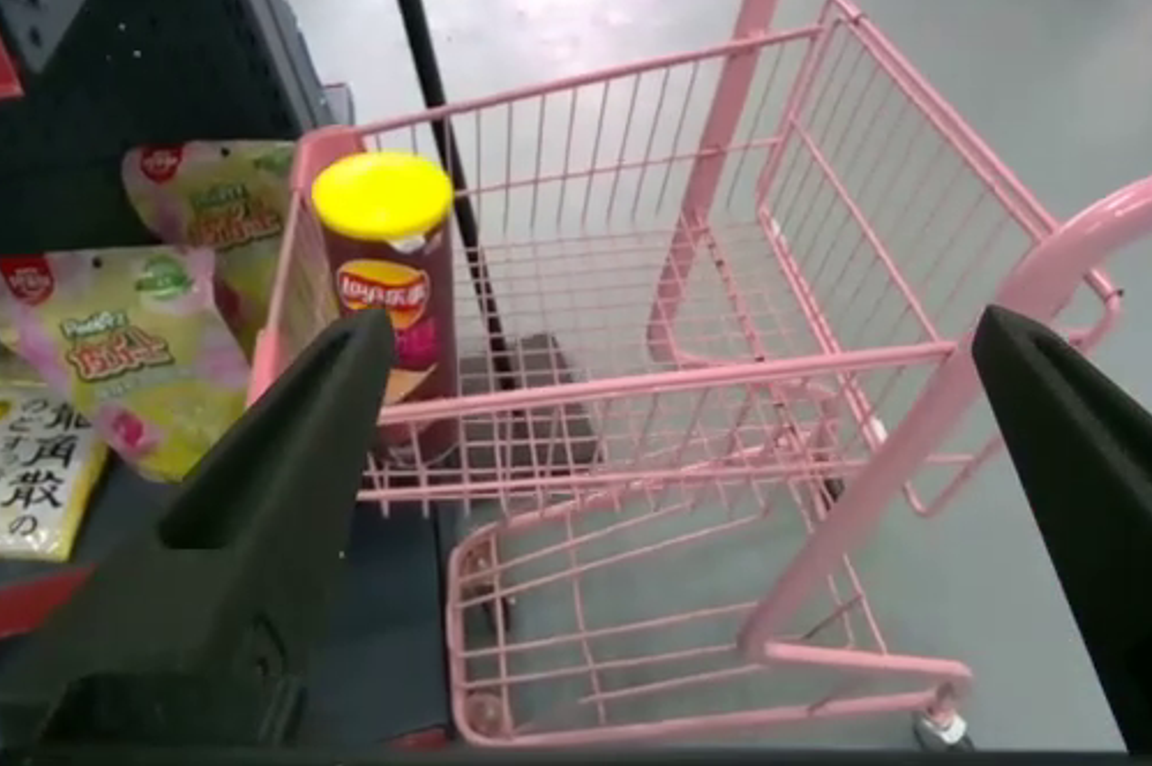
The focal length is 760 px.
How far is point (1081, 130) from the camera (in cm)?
184.4
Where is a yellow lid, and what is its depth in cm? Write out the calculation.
Position in the image: (382, 192)
Edges: (312, 197), (451, 197)
Size in the image = 451 − 312 = 139 px
Physical size ≈ 6.7 cm
Depth = focal length × physical size ÷ size in the image = 760 × 6.7 ÷ 139 = 36.6 cm
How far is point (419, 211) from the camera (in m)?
0.37
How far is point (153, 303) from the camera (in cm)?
53.0
